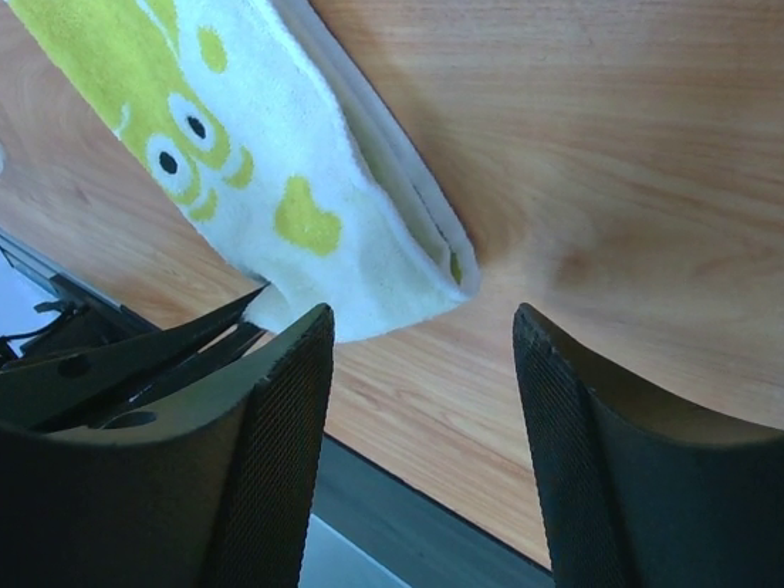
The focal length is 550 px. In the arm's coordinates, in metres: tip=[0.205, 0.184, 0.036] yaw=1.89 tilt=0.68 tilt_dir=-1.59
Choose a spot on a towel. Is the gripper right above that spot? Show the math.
Towel: pixel (171, 13)
Spot straight below the gripper: (447, 298)
Error right in the picture ≈ -0.097 m
Error up in the picture ≈ 0.064 m
Picture right, in the arm's axes = (cos(yaw), sin(yaw)) = (cos(1.89), sin(1.89)) = (-0.314, 0.949)
Picture up, in the arm's axes = (-sin(yaw), cos(yaw)) = (-0.949, -0.314)
Move = error right × picture right + error up × picture up = -0.097 × (-0.314, 0.949) + 0.064 × (-0.949, -0.314) = (-0.030, -0.112) m
New position = tip + move = (0.205, 0.184) + (-0.030, -0.112) = (0.175, 0.072) m
Distance to move = √((-0.030)² + (-0.112)²) = 0.116 m
Lined up (within 0.02 m)? 0.116 ≥ 0.02, so no
